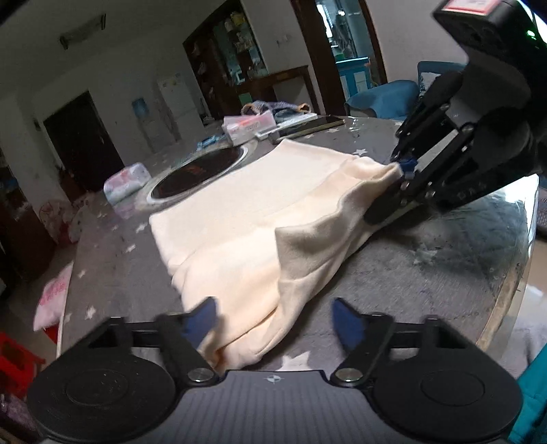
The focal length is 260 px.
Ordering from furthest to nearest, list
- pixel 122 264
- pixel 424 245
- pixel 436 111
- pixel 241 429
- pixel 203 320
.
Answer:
pixel 122 264, pixel 424 245, pixel 436 111, pixel 203 320, pixel 241 429

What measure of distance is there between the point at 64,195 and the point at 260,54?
3.557 metres

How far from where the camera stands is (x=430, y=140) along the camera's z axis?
0.161 m

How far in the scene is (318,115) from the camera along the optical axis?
56.0cm

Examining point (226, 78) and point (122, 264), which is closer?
point (122, 264)

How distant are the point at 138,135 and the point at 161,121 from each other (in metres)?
0.508

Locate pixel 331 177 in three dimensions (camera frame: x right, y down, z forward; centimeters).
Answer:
(6.2, -6.9, 26.9)

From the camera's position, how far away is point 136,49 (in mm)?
3150

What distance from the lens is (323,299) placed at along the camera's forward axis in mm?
178

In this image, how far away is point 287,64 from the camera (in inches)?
95.34

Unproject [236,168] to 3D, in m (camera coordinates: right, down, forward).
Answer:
(-0.072, -0.133, 0.454)

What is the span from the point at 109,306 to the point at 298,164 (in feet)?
1.052

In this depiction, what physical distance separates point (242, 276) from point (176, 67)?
5193 millimetres

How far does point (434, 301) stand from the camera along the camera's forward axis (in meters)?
0.143

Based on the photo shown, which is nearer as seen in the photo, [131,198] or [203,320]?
[203,320]

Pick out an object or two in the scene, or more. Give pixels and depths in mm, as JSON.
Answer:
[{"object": "cream garment", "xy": [253, 211], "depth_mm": 295}, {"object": "grey star-patterned table", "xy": [427, 273], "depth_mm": 162}]

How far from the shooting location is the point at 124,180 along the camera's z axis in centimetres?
57.4

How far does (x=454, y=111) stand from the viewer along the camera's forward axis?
0.426 feet
